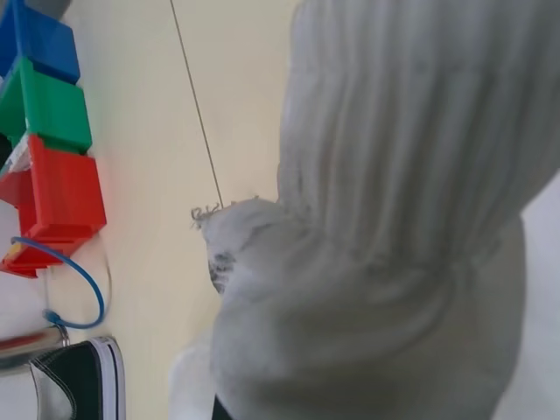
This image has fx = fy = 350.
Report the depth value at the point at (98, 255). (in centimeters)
44 centimeters
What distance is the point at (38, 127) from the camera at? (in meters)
0.41 meters
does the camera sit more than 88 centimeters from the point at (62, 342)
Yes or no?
no
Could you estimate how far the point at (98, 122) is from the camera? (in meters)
0.46 meters
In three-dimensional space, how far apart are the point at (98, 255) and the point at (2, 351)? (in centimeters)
17 centimeters
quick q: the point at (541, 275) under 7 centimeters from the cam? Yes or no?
no
